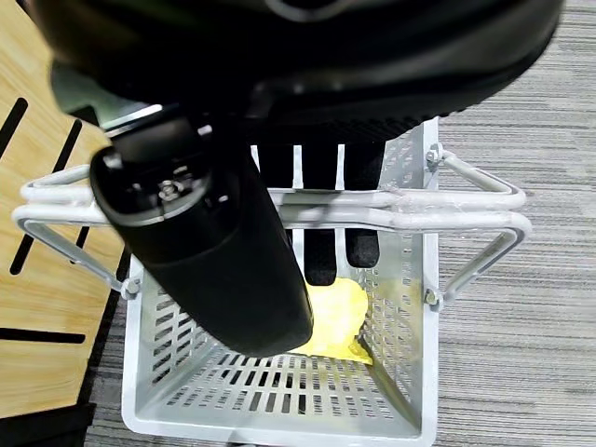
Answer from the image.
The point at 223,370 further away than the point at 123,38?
yep

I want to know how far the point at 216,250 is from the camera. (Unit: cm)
6.3cm

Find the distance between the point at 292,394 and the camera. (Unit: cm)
29.1cm

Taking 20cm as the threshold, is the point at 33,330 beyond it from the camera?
yep

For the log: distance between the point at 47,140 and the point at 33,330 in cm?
29.5cm

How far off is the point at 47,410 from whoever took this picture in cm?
44.7cm

